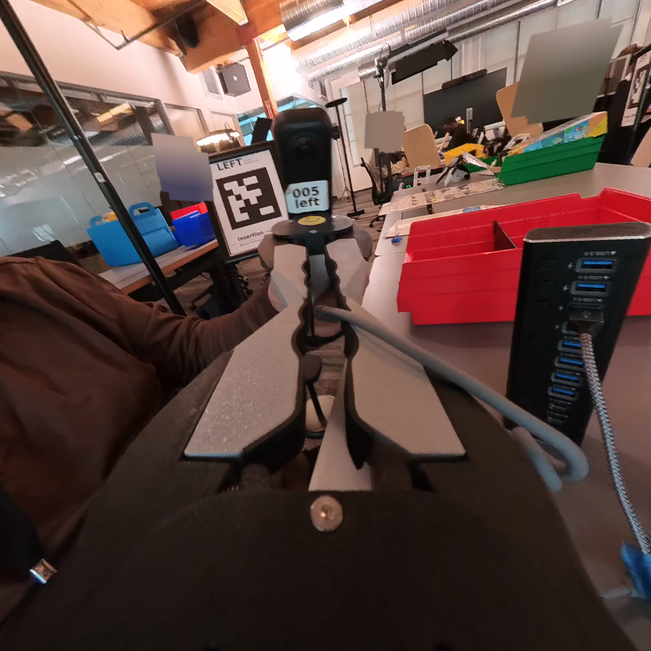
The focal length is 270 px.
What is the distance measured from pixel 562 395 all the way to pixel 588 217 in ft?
1.297

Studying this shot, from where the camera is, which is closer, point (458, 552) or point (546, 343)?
point (458, 552)

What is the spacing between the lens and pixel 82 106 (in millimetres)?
3241

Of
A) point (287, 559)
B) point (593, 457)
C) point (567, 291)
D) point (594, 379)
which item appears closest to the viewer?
point (287, 559)

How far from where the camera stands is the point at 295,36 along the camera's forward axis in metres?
3.694

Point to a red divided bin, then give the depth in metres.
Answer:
[493, 278], 0.324 metres

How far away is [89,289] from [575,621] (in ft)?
1.546

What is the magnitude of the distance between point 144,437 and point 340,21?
666.5 centimetres

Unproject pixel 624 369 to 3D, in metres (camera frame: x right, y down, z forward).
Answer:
(0.284, 0.041, 0.259)

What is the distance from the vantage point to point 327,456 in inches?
10.11

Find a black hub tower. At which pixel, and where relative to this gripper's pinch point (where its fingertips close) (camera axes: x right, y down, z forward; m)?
[563, 352], offset (0.155, 0.031, 0.024)

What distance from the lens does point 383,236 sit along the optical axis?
33.80 inches

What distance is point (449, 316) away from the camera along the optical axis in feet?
1.226

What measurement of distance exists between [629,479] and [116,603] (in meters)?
0.287

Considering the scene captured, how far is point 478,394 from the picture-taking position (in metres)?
0.085

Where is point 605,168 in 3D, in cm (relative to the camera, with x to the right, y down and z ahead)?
(94.0, -52.9, 91.8)

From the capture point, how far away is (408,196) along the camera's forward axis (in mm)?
1372

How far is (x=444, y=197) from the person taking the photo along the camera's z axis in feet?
3.811

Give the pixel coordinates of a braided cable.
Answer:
(599, 405)

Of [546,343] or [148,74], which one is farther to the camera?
[148,74]
